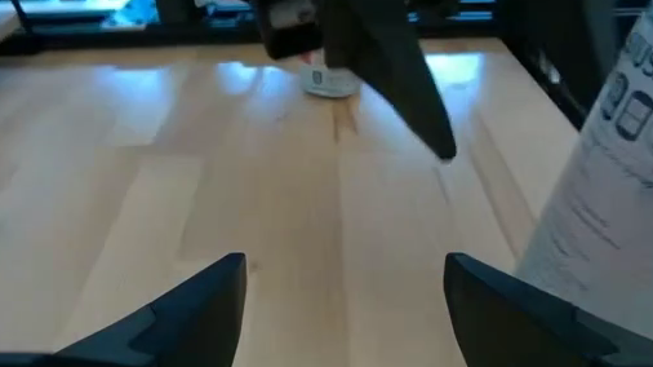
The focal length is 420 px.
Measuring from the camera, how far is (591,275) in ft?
0.389

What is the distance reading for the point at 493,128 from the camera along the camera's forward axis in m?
0.330

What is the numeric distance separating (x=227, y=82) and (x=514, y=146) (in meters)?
0.252

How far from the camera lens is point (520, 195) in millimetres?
271

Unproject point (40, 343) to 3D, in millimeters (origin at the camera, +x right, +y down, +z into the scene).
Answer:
(-137, 76, 189)

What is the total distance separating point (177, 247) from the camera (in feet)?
0.775

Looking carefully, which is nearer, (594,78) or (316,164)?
(594,78)

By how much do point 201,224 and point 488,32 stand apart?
1.246ft

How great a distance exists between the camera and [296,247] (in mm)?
237

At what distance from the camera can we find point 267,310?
20.5 centimetres

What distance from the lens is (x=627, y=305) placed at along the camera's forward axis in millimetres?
114

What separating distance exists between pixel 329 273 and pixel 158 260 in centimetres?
9.6

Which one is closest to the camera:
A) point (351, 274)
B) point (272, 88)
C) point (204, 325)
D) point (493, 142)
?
point (204, 325)

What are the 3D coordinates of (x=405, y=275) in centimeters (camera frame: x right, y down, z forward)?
(4.2, 4.9, 22.3)

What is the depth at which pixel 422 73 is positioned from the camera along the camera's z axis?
16.5 centimetres

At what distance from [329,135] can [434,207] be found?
10.3 cm

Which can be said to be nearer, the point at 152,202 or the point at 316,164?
the point at 152,202
